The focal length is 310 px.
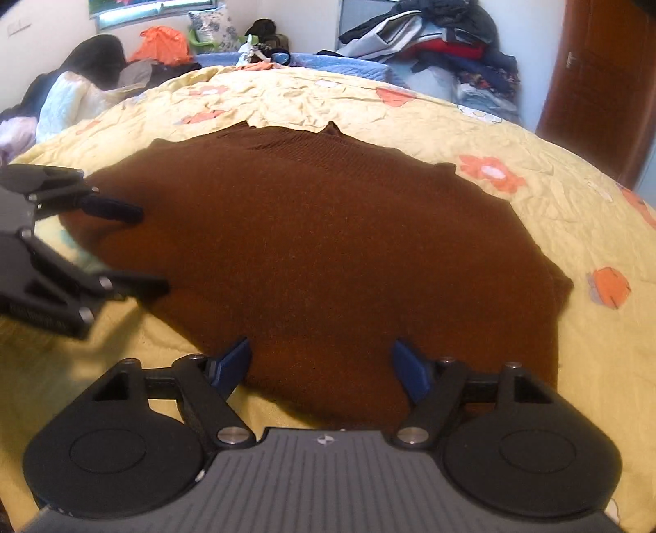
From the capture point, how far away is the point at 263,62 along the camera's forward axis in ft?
2.426

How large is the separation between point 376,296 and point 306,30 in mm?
3016

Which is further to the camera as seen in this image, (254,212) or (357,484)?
(254,212)

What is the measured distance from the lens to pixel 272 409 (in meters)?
0.134

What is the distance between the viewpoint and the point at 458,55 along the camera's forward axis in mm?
1383

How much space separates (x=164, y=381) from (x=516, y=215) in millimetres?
295

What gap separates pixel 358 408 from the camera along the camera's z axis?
11.6cm

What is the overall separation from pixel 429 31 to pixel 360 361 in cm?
203.3

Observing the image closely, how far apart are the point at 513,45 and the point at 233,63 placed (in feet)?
6.329

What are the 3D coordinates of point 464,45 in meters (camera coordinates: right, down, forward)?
(0.838, -1.368, 1.298)

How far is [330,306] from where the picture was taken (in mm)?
151

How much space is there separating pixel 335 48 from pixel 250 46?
6.215 feet

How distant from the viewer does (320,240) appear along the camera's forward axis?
7.39 inches

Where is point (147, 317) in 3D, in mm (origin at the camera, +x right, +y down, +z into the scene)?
(-109, 26, 166)

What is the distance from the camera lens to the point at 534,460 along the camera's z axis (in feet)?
0.136

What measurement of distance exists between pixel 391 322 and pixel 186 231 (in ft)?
0.483

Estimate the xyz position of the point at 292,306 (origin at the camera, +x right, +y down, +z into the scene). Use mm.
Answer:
(-16, 16, 157)

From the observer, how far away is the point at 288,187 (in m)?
0.226

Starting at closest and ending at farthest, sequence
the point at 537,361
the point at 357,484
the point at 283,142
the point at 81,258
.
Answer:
the point at 357,484, the point at 537,361, the point at 81,258, the point at 283,142

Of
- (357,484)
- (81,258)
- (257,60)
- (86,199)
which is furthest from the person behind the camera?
(257,60)

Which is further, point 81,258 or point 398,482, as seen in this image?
point 81,258

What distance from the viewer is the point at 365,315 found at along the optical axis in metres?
0.146

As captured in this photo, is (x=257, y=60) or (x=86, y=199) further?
(x=257, y=60)
